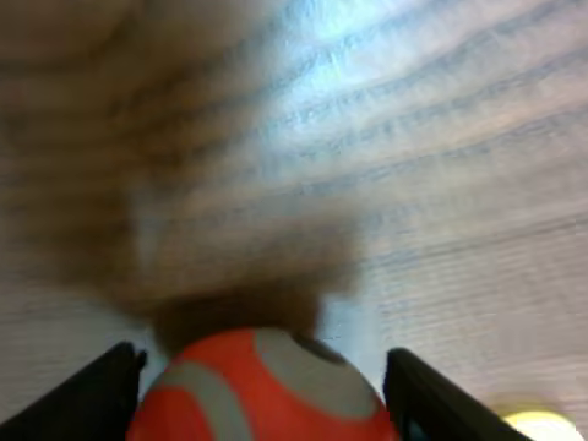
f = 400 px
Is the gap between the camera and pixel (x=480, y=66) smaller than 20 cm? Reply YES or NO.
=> YES
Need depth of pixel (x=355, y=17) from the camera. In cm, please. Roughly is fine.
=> 8 cm
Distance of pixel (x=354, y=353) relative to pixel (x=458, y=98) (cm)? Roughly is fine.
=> 8 cm
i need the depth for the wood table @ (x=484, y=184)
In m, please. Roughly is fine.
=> 0.11 m
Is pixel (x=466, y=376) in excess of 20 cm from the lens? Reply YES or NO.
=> NO
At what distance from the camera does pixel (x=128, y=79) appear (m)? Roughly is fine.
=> 0.08 m
